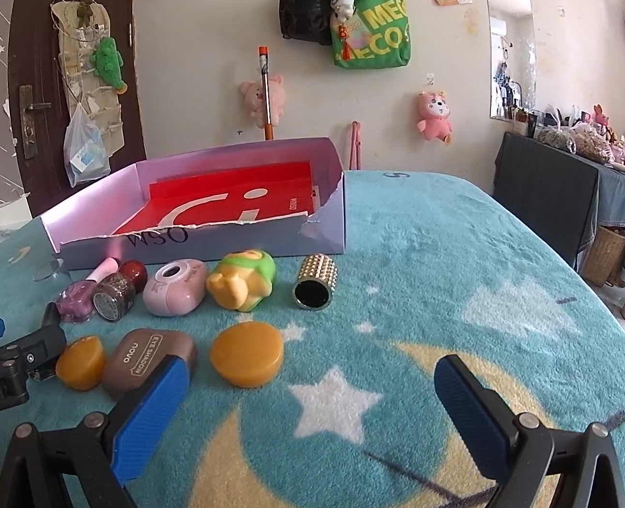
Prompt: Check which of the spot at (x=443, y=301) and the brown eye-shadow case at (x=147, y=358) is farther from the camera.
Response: The spot at (x=443, y=301).

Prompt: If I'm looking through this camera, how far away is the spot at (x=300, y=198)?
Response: 36.1 centimeters.

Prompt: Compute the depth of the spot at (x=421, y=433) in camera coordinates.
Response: 10.5 centimeters.

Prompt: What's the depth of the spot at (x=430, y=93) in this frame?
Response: 110.7 centimeters.

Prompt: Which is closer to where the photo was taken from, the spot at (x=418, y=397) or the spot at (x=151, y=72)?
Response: The spot at (x=418, y=397).

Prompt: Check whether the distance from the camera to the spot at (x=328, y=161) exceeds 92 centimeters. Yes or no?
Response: No.

